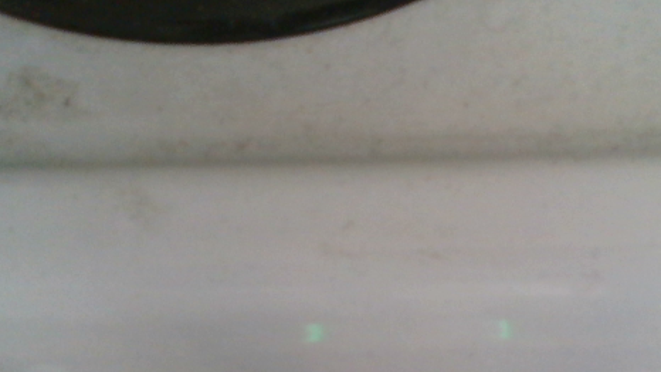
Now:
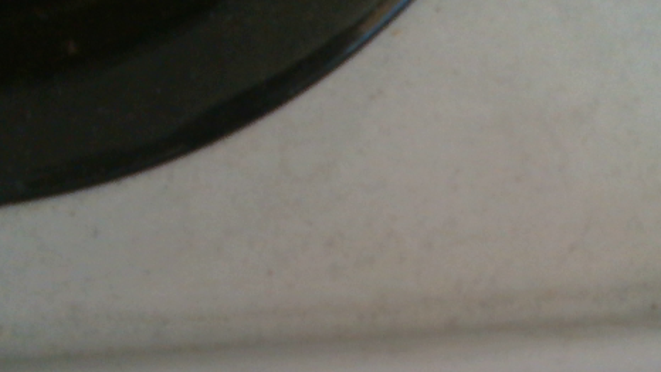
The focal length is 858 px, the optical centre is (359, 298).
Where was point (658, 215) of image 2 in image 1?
out of view
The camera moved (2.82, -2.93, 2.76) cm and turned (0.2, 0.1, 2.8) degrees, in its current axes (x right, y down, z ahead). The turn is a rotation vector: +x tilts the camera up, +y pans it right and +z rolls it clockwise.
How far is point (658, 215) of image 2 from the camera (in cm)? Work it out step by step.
In image 1: out of view, so can't triangulate
Depth by eye ≈ 11.7 cm
